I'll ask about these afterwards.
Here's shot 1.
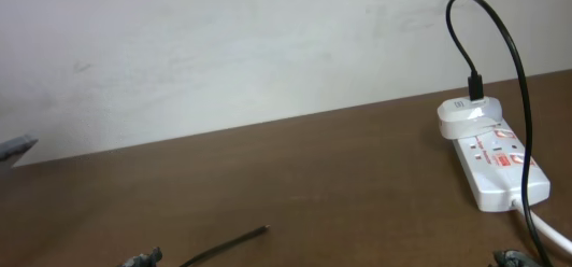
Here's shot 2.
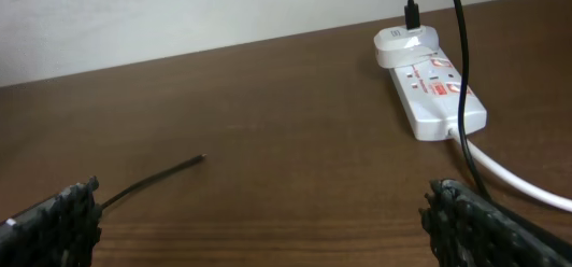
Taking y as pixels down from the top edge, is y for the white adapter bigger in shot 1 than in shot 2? yes
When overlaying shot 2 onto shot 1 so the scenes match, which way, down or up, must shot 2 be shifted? down
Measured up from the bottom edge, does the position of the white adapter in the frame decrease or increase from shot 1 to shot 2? increase
